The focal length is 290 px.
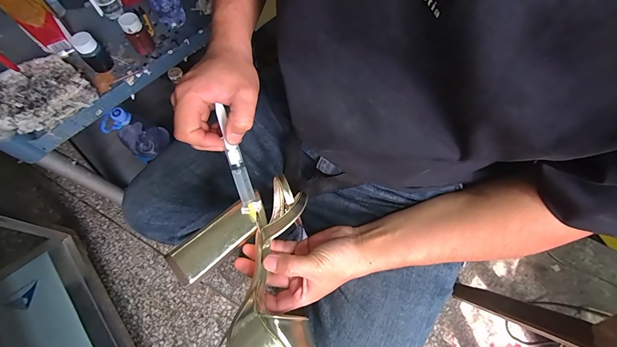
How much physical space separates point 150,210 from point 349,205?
345mm

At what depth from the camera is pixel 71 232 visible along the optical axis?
821 millimetres

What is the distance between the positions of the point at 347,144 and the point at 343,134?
0.011m

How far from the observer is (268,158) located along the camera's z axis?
1.490 feet

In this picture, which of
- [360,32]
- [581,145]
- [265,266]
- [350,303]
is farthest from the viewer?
[350,303]

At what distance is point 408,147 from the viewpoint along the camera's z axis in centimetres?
28.9

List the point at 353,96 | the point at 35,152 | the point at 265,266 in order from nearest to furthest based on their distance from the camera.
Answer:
1. the point at 353,96
2. the point at 265,266
3. the point at 35,152

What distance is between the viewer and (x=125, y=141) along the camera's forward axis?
0.734 metres

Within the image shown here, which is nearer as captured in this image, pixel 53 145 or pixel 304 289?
pixel 304 289

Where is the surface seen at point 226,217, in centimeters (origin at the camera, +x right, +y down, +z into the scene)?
(-10.1, 5.4, 36.1)

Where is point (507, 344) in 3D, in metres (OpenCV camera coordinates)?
(0.581, 0.500, 0.855)

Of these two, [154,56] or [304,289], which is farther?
[154,56]

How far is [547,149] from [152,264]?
102.4cm

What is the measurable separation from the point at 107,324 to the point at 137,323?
0.128m

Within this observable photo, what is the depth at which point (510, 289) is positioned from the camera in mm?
916

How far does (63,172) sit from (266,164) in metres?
0.477

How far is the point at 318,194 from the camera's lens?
1.395 feet

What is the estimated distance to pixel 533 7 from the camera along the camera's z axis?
0.559 ft

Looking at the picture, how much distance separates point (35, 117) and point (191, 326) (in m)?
0.673

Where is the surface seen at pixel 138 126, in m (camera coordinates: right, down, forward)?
(-0.417, -0.114, 0.717)

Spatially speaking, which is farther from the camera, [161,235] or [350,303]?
[161,235]

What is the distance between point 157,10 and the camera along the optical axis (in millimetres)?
617

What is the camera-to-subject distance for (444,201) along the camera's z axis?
35.5 cm
